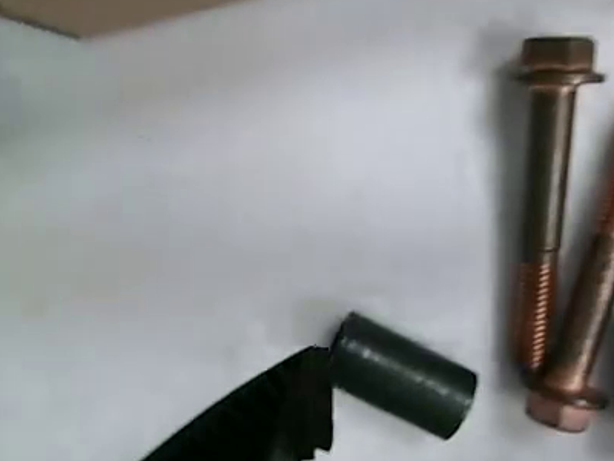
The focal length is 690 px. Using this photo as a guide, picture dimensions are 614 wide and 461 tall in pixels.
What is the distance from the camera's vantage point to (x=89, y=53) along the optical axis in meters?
0.171

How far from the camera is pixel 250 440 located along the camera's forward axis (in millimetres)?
107

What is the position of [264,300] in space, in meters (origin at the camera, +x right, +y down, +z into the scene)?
(-0.010, 0.017, 0.173)

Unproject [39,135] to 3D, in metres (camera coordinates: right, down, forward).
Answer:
(-0.064, -0.022, 0.174)

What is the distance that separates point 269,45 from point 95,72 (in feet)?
0.136

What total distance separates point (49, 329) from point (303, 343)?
63 mm

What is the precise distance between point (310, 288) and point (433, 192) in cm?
3.8

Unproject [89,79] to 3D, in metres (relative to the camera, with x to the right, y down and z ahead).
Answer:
(-0.051, -0.035, 0.171)

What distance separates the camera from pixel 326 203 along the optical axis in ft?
0.553

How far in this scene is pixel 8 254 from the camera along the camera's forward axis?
0.583 ft

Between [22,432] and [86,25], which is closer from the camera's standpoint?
[86,25]

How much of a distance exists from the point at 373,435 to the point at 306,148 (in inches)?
2.93

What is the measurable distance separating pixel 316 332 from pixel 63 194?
2.75 inches

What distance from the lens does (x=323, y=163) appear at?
168 millimetres

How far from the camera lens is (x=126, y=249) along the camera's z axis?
0.573ft

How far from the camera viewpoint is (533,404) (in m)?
0.158

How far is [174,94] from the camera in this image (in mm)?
170

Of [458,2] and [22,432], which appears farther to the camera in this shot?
[22,432]

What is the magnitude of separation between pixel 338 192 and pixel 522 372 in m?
0.063

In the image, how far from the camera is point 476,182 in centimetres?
16.5
